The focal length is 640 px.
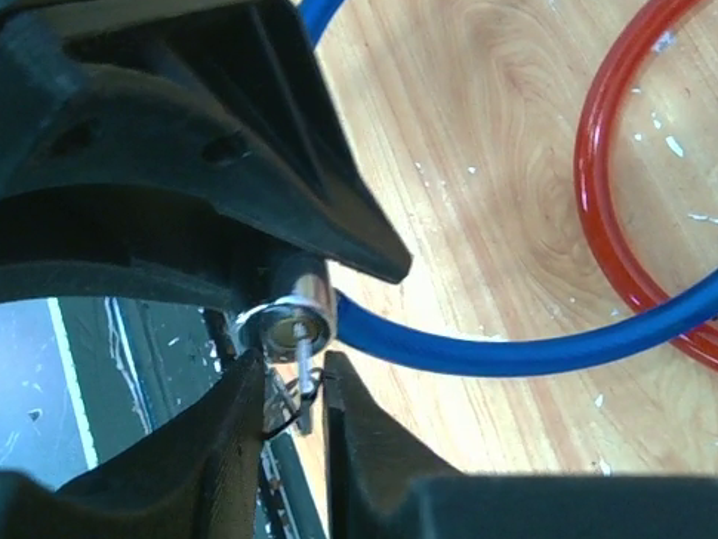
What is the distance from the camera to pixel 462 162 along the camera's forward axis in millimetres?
286

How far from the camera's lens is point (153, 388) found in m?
0.373

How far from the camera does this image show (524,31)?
276 mm

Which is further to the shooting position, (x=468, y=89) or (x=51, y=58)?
(x=468, y=89)

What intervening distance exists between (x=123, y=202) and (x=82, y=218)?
13 mm

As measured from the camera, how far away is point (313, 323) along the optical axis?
144 millimetres

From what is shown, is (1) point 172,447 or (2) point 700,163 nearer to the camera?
(1) point 172,447

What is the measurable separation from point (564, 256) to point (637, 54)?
8.1cm

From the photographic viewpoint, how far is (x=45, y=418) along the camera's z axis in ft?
1.375

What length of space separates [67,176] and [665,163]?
8.77 inches

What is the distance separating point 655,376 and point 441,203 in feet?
0.366

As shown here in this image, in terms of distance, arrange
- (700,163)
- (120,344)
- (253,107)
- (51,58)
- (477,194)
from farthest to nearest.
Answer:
(120,344) → (477,194) → (700,163) → (253,107) → (51,58)

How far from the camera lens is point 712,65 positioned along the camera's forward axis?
0.789 ft

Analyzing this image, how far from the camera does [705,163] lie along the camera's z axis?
0.240 meters

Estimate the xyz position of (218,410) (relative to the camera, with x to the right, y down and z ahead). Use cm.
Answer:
(-2.3, 2.3, 10.1)

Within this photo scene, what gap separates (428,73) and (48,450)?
13.55 inches

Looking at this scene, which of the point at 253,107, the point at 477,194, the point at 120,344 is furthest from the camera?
the point at 120,344

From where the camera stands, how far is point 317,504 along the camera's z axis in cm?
31.4

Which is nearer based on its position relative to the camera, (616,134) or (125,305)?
(616,134)

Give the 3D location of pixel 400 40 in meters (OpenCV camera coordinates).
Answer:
(0.019, -0.108, 0.305)

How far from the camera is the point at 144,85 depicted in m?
0.087

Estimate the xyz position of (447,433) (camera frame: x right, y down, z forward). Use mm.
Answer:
(39, 72, 282)

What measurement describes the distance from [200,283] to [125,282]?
0.018 metres
